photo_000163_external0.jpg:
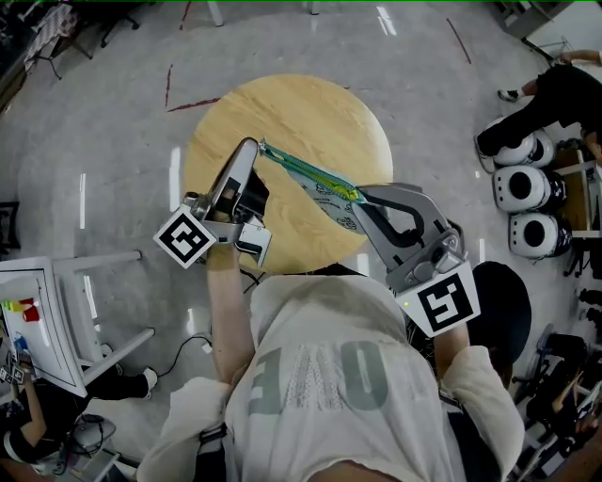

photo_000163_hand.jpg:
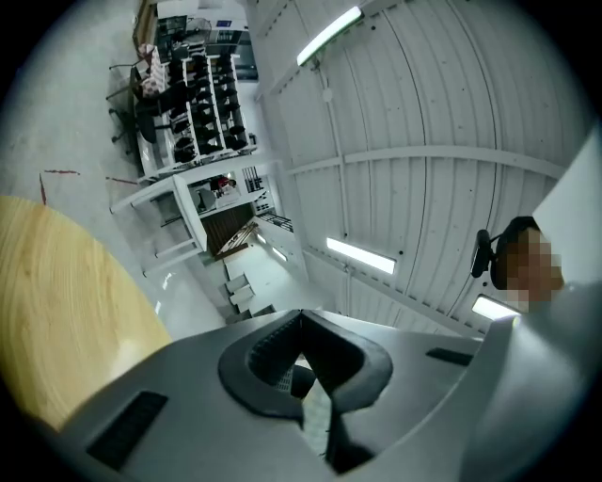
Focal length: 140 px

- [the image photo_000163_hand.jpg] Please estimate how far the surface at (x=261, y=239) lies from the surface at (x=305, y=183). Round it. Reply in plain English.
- A straight line from the surface at (x=261, y=239) to the surface at (x=305, y=183) would be 367 cm long.
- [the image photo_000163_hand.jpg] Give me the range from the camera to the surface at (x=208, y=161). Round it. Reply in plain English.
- The range from the camera to the surface at (x=208, y=161) is 220 cm.
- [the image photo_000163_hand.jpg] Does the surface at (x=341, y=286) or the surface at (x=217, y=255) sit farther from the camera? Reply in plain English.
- As for the surface at (x=341, y=286) and the surface at (x=217, y=255), the farther away is the surface at (x=217, y=255).
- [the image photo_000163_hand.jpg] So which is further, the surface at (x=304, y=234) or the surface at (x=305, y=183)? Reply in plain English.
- Of the pair the surface at (x=304, y=234) and the surface at (x=305, y=183), the one farther out is the surface at (x=304, y=234).
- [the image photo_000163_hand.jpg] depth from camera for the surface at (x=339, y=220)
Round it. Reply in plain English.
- The z-distance from the camera to the surface at (x=339, y=220) is 262 cm.
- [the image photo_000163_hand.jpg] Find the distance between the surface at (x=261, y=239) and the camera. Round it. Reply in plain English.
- The camera is separated from the surface at (x=261, y=239) by 597 cm.
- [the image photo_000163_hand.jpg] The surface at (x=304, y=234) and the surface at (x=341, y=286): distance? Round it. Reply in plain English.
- In the real scene, the surface at (x=304, y=234) and the surface at (x=341, y=286) are separated by 165 cm, point to point.
